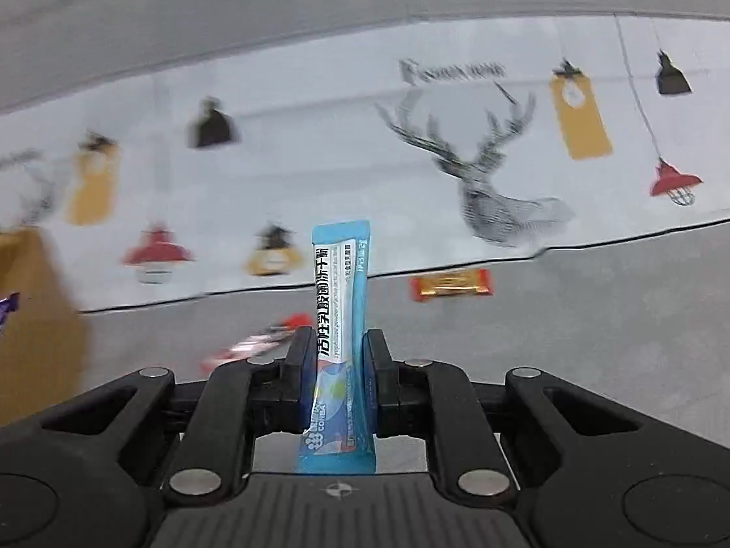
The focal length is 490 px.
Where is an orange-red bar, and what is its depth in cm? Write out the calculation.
Location: (453, 286)
Endpoints: (410, 288), (491, 280)
Size in the image = sqrt((491 - 410)^2 + (288 - 280)^2) = 81 px
True size ≈ 7.6 cm
Depth = focal length * true size / size in the image = 490 * 7.6 / 81 = 46.0 cm
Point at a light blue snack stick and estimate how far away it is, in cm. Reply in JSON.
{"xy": [338, 303], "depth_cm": 14.7}
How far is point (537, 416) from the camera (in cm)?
7.3
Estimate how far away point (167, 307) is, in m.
0.465
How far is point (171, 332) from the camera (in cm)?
43.6
